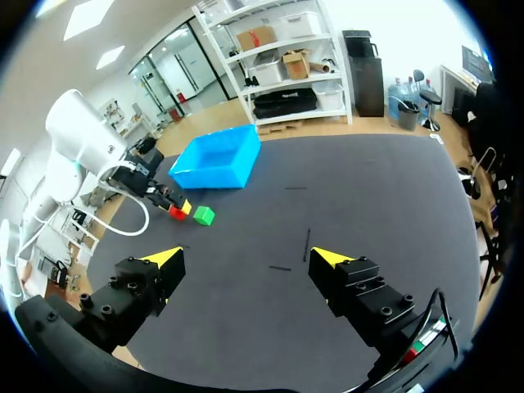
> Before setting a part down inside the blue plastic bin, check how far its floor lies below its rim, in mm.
71
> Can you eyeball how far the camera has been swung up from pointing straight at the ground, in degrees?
43
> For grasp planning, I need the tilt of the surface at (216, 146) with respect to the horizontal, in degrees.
84
